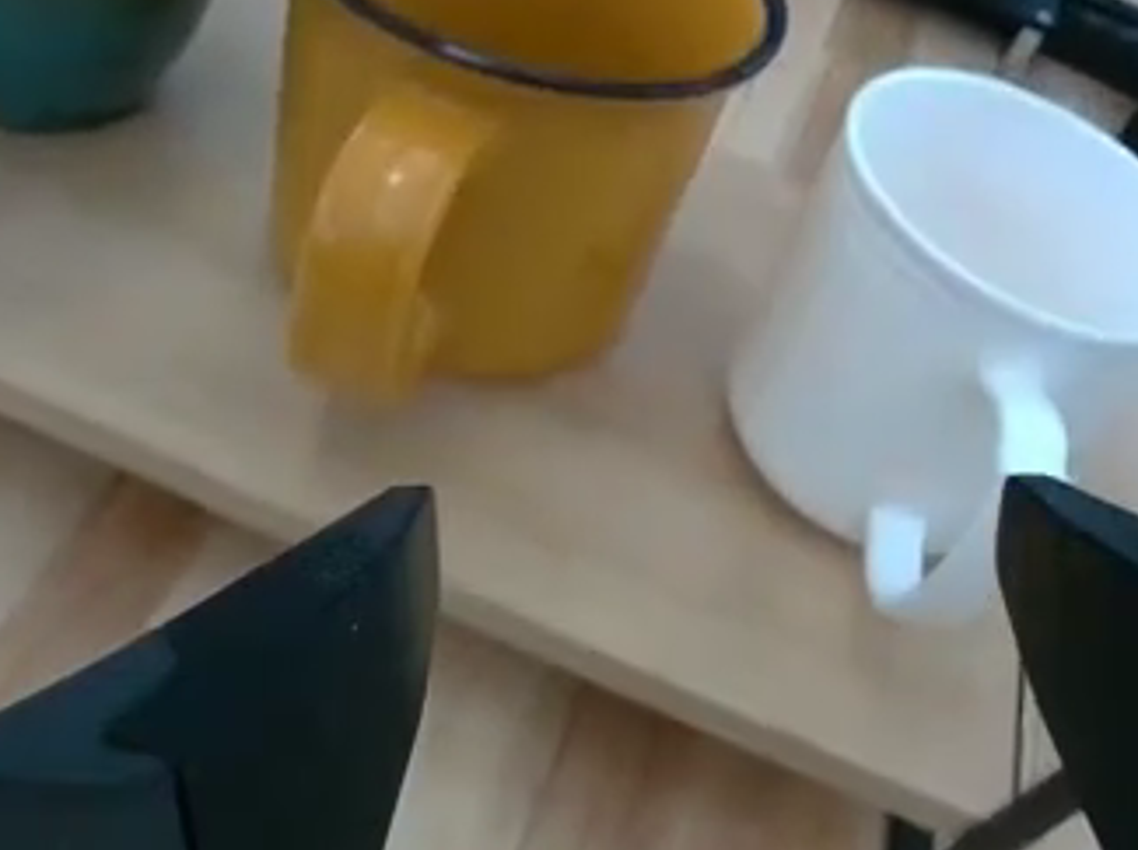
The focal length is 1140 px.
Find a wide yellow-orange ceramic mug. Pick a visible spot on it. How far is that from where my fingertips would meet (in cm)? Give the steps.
Where the fingertips would meet: at (715, 533), depth ≈ 11.0 cm
Wide yellow-orange ceramic mug: at (533, 5), depth ≈ 29.8 cm
Ahead = object depth - fingertip depth = 29.8 - 11.0 = 18.8 cm
Right of the fingertips ≈ -3.0 cm
Down from the fingertips ≈ -10.6 cm
Distance = √(ahead² + right² + down²) = √(18.8² + (-3.0)² + (-10.6)²) = 21.8 cm
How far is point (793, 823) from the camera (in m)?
0.273
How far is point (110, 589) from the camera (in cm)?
26.3
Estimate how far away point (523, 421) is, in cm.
27.7
